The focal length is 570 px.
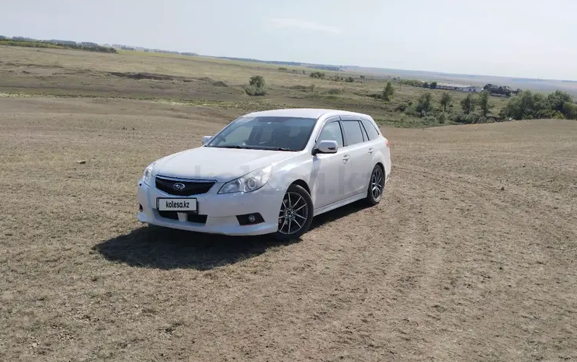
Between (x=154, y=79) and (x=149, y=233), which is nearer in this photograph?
(x=149, y=233)

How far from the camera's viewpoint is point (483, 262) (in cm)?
614

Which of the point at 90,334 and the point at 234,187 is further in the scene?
the point at 234,187

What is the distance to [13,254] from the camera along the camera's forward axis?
18.8ft

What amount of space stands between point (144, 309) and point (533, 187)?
8.44 meters

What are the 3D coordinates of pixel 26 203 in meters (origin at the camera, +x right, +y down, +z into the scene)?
(-3.52, 0.31, 7.69)

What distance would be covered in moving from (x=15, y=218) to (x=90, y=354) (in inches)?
150

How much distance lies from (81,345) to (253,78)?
6223cm

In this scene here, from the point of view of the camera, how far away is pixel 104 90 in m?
44.3

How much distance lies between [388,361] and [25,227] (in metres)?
4.70

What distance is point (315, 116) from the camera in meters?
7.90

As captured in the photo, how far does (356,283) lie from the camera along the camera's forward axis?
17.5ft

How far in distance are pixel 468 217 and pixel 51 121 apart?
15.4m

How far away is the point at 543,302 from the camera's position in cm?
511

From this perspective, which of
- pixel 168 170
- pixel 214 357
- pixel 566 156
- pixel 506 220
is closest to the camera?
pixel 214 357

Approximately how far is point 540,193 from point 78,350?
867 cm

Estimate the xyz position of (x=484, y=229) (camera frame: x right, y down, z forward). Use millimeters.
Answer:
(2591, 643, 7591)

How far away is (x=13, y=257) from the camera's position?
564cm

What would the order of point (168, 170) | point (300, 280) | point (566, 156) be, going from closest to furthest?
point (300, 280), point (168, 170), point (566, 156)

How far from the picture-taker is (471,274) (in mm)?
5754

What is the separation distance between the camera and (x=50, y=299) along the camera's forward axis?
464cm

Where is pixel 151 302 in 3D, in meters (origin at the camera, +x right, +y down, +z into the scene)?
(-1.12, 0.99, 4.66)

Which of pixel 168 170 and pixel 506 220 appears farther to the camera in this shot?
pixel 506 220
